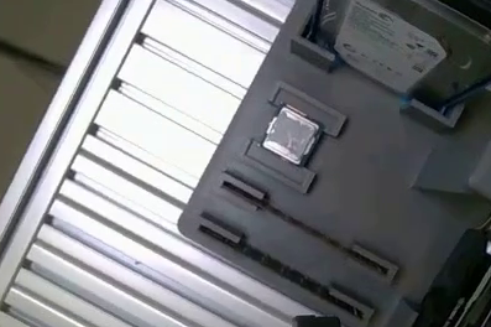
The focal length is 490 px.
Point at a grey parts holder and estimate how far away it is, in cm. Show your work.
Position in the image: (334, 227)
Opposite edges: (296, 298), (401, 103)
Span in pixels = √((401 − 296)² + (298 − 103)²) = 221 px
True span ≈ 16.7 cm
Distance from the camera = focal length × true span / span in pixels = 490 × 16.7 / 221 = 37.0 cm
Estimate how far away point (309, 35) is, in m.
0.337
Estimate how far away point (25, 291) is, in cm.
38.6
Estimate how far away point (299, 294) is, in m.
0.374
